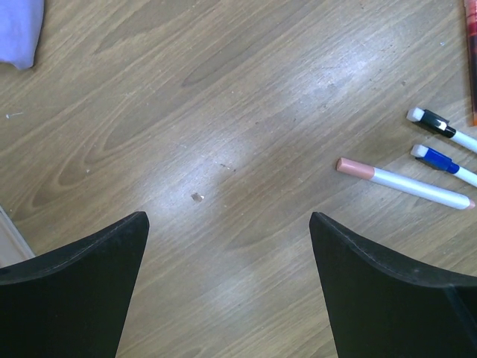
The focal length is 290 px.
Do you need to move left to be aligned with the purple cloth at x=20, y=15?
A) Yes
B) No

A

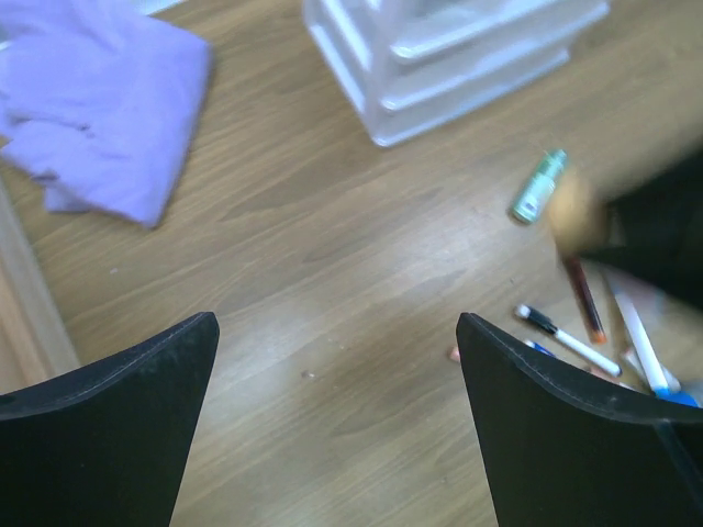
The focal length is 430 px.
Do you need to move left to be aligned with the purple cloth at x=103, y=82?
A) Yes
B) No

A

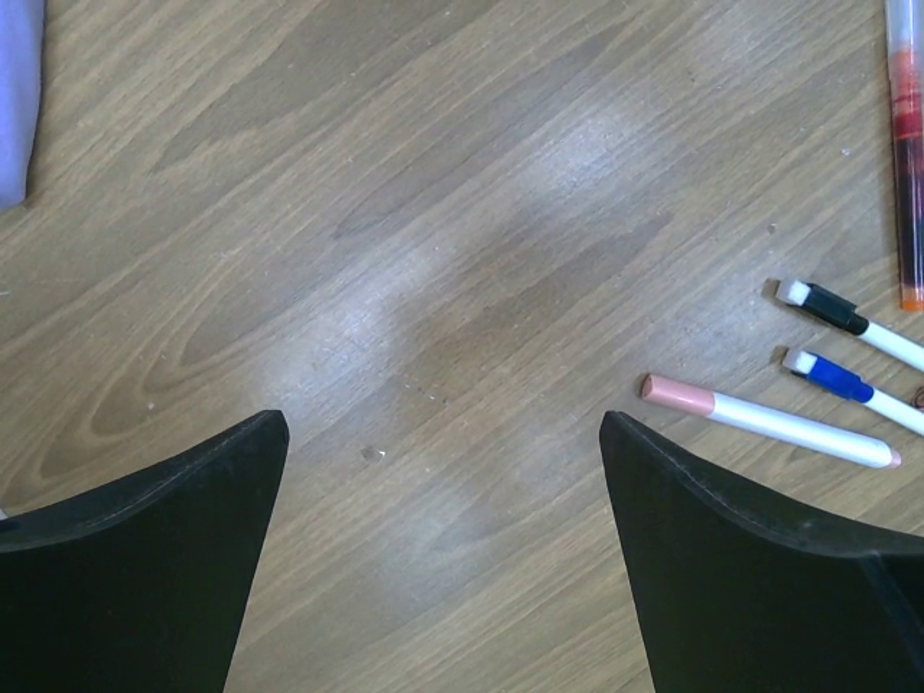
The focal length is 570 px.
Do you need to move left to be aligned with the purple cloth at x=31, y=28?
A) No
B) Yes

B

